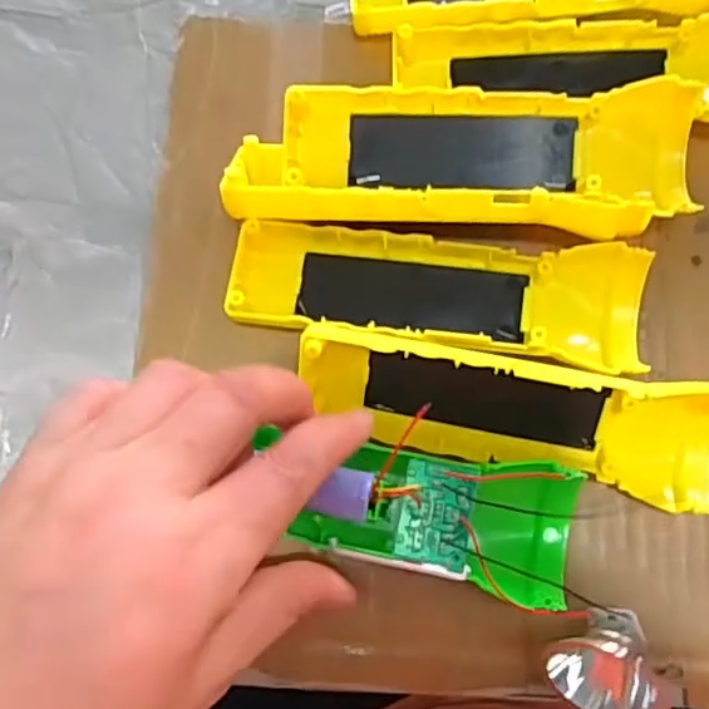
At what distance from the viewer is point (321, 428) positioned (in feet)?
0.751

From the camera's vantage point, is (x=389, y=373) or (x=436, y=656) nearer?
(x=436, y=656)

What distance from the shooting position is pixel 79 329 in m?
0.307

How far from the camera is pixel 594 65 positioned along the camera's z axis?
0.314 metres

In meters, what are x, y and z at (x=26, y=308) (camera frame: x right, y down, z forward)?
(-0.138, -0.019, 0.311)

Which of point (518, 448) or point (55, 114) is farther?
point (55, 114)

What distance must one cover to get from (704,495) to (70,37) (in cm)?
34.2

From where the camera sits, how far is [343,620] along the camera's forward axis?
27.1 cm

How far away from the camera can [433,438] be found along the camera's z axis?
10.84 inches

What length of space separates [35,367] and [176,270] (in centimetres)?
6.9

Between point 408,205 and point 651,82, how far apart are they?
0.105 m

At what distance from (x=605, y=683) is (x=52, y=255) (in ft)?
0.929

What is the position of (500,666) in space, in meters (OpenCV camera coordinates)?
(0.056, 0.119, 0.264)

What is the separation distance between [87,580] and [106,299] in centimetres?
15.7

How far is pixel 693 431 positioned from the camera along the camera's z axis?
0.275 meters

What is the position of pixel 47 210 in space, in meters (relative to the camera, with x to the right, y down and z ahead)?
(-0.135, -0.063, 0.326)

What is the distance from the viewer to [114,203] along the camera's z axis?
1.059ft

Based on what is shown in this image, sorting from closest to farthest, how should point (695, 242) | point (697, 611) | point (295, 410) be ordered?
1. point (295, 410)
2. point (697, 611)
3. point (695, 242)

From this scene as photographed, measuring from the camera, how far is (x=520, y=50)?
0.312 meters

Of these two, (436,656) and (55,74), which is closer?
(436,656)

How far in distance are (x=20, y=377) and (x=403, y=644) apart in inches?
7.41

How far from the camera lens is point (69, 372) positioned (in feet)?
0.987

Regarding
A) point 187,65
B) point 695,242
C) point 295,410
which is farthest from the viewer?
point 187,65
